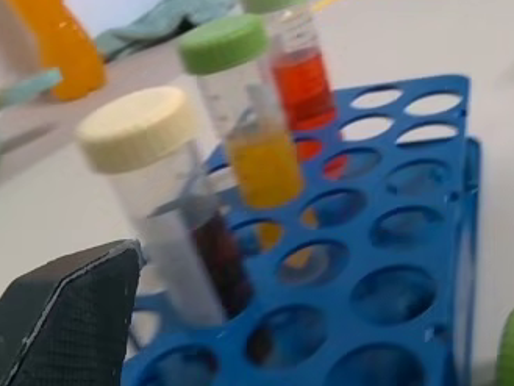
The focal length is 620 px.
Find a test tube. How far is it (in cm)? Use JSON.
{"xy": [135, 141], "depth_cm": 16.4}
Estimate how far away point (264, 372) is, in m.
0.176
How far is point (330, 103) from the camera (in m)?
0.317
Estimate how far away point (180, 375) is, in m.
0.194
